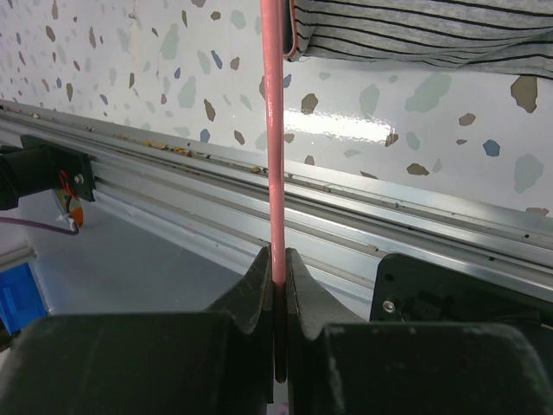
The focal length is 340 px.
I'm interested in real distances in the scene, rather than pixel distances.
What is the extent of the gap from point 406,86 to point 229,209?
193 millimetres

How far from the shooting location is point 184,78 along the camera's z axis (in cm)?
30.4

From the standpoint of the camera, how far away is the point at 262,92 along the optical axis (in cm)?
26.1

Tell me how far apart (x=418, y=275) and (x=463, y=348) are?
21.4 centimetres

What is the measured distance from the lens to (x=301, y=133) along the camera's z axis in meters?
0.253

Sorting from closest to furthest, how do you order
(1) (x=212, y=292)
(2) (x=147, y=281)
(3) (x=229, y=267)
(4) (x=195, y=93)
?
(4) (x=195, y=93)
(3) (x=229, y=267)
(1) (x=212, y=292)
(2) (x=147, y=281)

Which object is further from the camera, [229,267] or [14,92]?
[14,92]

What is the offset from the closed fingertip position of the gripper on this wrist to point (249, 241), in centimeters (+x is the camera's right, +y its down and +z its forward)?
(-3.1, 1.0, 17.9)

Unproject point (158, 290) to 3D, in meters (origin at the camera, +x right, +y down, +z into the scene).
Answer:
(-0.173, 0.108, 0.469)

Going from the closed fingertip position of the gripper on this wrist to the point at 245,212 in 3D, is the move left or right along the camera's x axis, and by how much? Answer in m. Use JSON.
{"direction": "left", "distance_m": 0.034}

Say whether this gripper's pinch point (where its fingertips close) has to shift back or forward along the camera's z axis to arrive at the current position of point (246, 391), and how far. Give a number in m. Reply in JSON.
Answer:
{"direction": "back", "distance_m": 0.096}

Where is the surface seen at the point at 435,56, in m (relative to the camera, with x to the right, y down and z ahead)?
(0.081, -0.083, 0.179)

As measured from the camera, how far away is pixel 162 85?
32.3 cm

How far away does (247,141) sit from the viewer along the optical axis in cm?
28.6

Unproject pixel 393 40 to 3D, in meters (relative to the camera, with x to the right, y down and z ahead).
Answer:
(0.059, -0.092, 0.179)

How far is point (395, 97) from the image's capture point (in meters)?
0.206

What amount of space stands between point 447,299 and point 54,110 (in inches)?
21.18

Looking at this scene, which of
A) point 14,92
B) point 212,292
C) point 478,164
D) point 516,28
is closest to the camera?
point 516,28

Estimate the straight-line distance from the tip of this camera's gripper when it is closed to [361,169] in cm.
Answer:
11.3

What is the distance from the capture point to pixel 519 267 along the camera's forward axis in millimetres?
203

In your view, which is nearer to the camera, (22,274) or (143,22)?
(143,22)

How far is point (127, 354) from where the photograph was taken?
3.1cm

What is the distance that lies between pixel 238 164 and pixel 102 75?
0.206 metres

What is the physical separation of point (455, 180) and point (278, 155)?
154mm

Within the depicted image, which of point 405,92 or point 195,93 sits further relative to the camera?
point 195,93

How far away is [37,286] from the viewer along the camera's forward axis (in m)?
0.839

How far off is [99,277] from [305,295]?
1.945 feet
